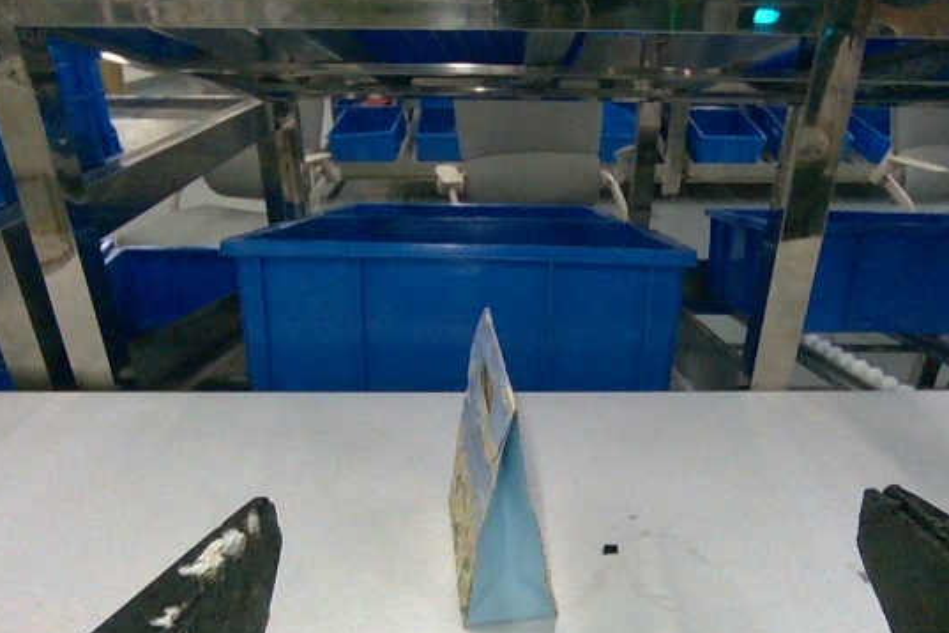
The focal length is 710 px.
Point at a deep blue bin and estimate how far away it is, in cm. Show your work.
Position in the image: (366, 297)
Edge pixels: (241, 297), (679, 297)
Span in the image = 679 - 241 = 438 px
True span: about 43.5 cm
Depth = focal length * true span / span in the image = 710 * 43.5 / 438 = 70.5 cm
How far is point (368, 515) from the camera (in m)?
0.508
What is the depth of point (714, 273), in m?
1.287
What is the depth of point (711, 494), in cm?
53.5
